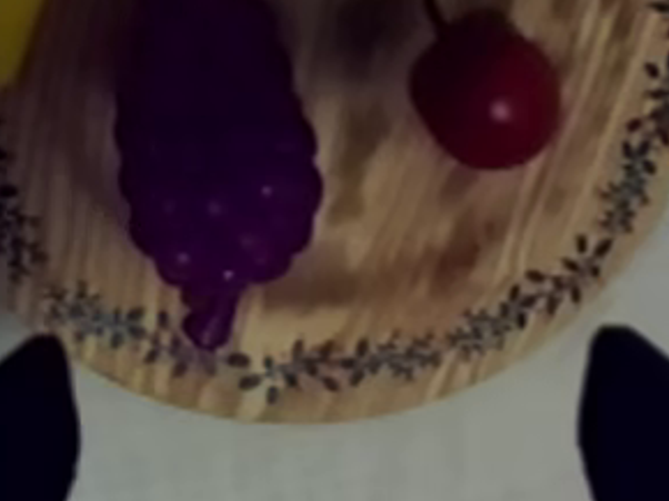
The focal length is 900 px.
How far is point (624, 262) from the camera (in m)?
0.330
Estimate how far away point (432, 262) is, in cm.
31.2
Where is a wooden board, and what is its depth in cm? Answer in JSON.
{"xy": [455, 266], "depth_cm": 31.4}
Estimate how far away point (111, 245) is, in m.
0.290
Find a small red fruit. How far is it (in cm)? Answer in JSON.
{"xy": [480, 79], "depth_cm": 27.4}
